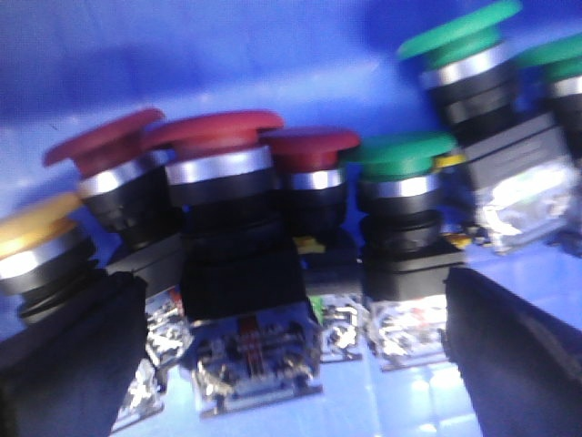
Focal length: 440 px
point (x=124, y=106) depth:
0.16m
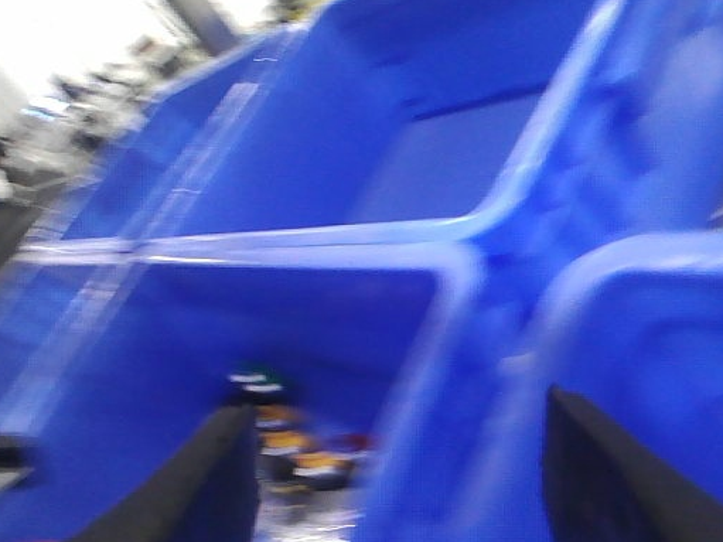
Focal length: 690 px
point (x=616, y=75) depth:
0.33m
